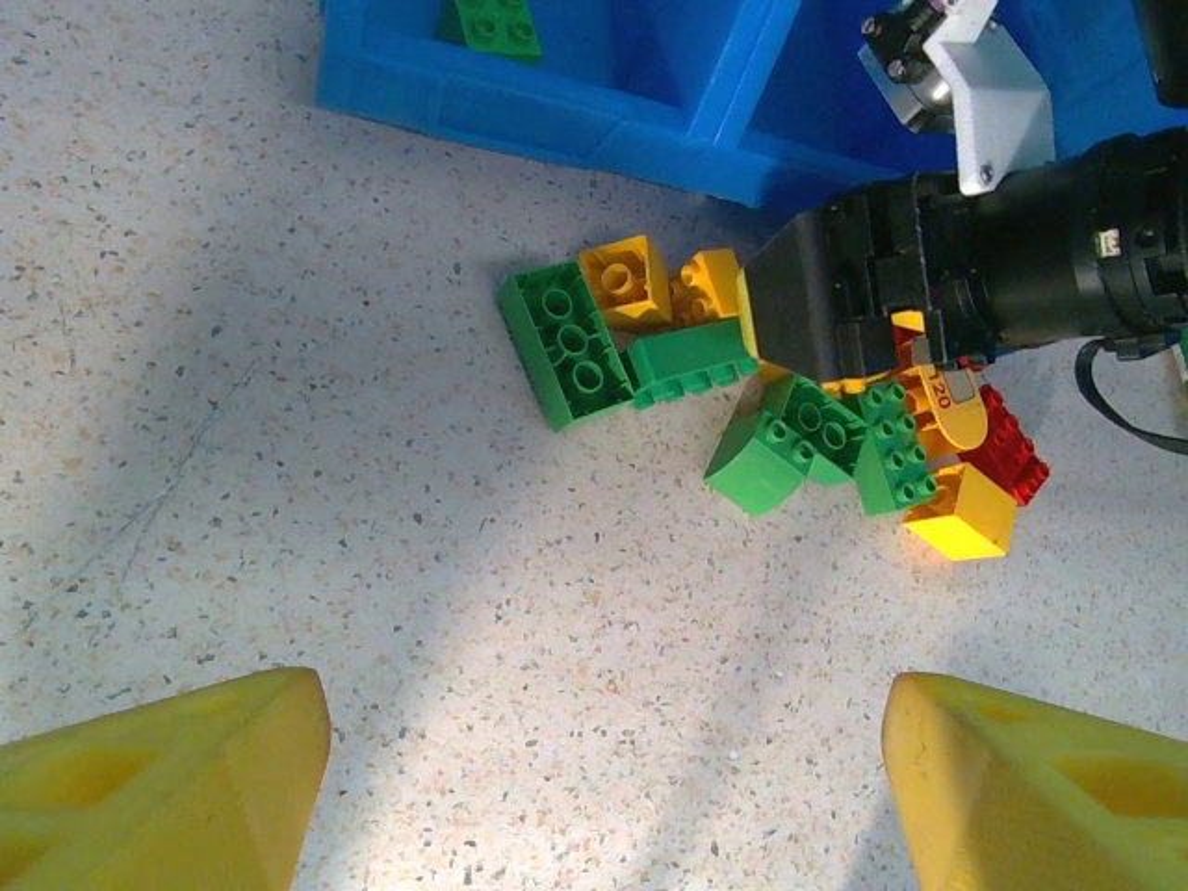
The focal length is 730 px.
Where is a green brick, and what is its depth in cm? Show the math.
Pixel: (682, 362)
Endpoints: (684, 329), (699, 392)
Size in the image = sqrt((699 - 684)**2 + (392 - 329)**2) = 65 px
Actual size ~ 2.7 cm
Depth = focal length * actual size / size in the image = 730 * 2.7 / 65 = 30.3 cm
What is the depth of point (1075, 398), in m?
0.461
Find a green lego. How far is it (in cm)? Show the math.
Pixel: (576, 370)
Endpoints: (521, 361), (603, 326)
Size in the image = sqrt((603 - 521)**2 + (361 - 326)**2) = 89 px
Actual size ~ 3.7 cm
Depth = focal length * actual size / size in the image = 730 * 3.7 / 89 = 30.3 cm
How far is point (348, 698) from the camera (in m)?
0.243
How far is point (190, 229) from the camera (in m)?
0.258
